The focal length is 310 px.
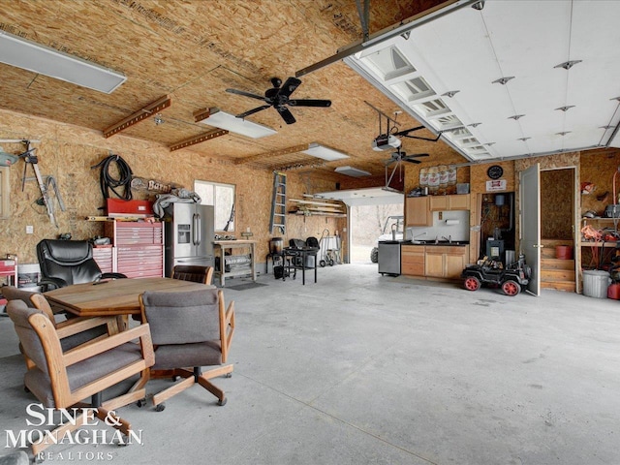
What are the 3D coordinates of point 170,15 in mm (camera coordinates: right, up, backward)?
(-1205, 1872, -2691)

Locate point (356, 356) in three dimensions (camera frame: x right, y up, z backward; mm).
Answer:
(466, -1225, -3102)

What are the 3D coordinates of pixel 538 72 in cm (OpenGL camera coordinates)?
(215, 151, -295)

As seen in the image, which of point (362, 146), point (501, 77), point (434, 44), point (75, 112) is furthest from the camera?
point (362, 146)

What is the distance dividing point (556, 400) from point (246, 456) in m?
2.25

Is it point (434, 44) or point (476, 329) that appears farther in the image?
point (476, 329)

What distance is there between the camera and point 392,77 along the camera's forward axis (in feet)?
10.3

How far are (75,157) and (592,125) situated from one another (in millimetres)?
8350

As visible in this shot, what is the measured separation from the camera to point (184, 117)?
16.9 feet

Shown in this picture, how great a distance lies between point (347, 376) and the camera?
2676mm

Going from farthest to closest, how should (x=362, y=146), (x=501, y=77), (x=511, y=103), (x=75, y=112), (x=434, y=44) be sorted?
(x=362, y=146) → (x=75, y=112) → (x=511, y=103) → (x=501, y=77) → (x=434, y=44)

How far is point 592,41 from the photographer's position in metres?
2.44

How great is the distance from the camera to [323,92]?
411 centimetres

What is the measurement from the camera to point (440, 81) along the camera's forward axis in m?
3.22

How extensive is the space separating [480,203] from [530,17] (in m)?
5.97

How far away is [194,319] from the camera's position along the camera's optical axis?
2012mm

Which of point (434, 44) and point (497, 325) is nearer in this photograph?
point (434, 44)

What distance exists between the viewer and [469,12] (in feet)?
7.01

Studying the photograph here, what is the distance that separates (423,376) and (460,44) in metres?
2.77

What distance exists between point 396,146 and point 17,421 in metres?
4.93

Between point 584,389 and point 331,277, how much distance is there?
596 centimetres

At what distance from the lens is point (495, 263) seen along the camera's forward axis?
21.8 feet

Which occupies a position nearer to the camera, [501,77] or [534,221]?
[501,77]
